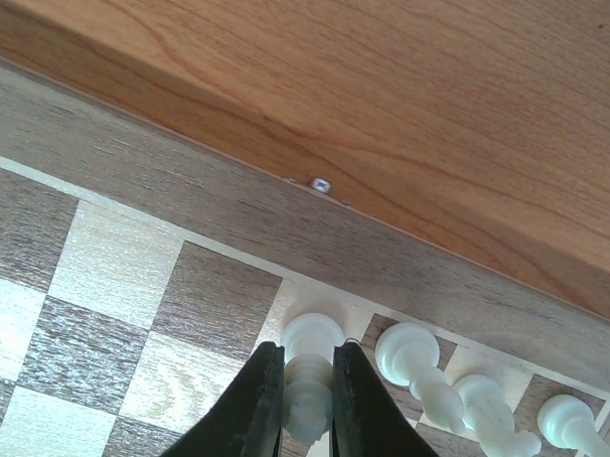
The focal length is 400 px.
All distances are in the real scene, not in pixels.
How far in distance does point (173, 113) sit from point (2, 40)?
0.055 meters

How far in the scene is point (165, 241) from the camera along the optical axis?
0.113m

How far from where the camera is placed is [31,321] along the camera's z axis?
0.113 meters

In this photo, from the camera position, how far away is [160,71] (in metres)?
0.127

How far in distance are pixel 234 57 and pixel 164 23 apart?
0.078ft

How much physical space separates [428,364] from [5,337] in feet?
0.401

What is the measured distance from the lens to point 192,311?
0.385ft

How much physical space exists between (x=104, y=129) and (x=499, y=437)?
0.447 feet

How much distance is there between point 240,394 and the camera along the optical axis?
0.219ft

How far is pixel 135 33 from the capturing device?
124 mm

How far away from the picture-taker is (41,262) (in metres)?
0.111

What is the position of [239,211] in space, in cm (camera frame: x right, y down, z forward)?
(-1.9, -0.5, 11.3)

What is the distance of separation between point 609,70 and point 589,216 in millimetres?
53

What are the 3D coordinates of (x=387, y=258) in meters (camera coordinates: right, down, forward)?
(0.025, 0.009, 0.120)

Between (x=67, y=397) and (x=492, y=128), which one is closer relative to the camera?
(x=67, y=397)

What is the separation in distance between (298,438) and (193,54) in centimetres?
11.5

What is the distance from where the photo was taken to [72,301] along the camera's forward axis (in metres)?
0.114

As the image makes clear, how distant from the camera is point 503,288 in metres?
0.125

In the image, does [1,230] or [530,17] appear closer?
[1,230]

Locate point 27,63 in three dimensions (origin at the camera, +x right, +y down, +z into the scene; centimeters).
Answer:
(-8.8, -5.2, 12.3)
